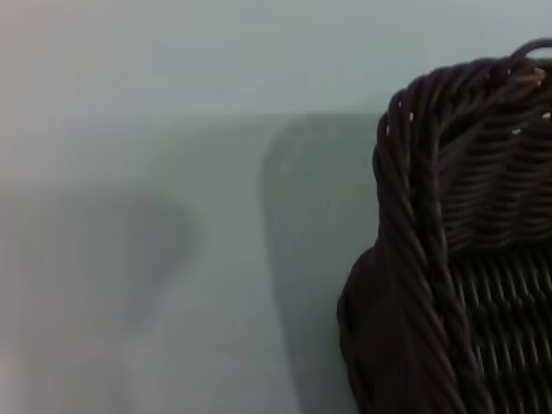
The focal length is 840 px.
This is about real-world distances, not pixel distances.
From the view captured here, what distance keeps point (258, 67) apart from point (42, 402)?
168mm

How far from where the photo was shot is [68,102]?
0.350m

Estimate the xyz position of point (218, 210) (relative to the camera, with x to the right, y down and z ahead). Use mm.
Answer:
(-24, 1, 350)

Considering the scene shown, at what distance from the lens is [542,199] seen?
1.160ft

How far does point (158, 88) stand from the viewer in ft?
1.191

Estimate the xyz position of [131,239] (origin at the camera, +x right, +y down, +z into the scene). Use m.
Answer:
(-0.057, 0.013, 0.335)

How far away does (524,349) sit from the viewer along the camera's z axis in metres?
0.351

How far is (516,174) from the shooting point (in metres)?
0.330

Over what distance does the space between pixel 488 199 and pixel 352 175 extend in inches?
2.47

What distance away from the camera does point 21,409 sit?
0.990 ft

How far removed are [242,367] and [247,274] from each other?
3.7 centimetres

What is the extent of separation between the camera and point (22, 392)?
304 millimetres

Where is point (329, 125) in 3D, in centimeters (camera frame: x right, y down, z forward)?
(2.4, -3.7, 37.8)

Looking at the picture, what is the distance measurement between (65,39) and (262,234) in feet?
0.381

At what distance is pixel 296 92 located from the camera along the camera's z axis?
38.0 cm

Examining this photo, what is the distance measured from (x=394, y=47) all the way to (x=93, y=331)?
0.634 feet

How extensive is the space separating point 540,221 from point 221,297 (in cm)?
14.4

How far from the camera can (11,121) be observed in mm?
339
